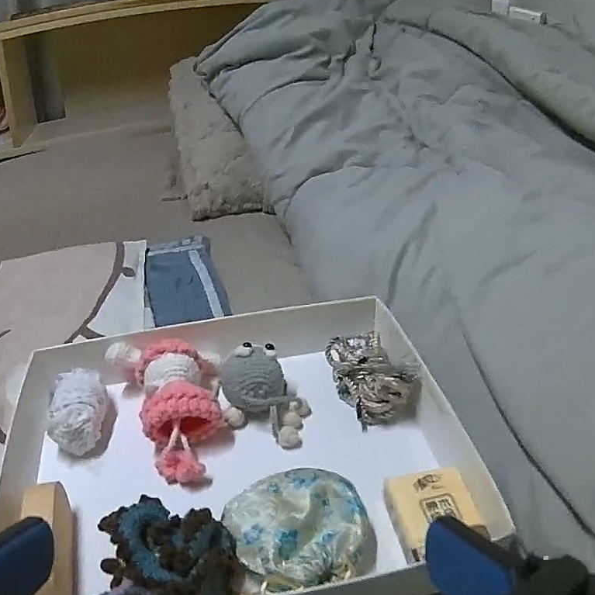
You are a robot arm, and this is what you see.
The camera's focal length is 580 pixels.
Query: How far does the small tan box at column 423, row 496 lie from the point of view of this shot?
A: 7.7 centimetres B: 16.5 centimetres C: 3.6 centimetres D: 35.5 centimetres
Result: D
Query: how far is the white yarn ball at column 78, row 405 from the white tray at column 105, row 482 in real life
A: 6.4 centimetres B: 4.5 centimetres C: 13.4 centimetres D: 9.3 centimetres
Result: A
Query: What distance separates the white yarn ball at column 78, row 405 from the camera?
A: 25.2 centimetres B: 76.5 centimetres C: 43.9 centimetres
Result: C
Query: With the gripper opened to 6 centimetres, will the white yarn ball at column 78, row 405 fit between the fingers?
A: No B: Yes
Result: B
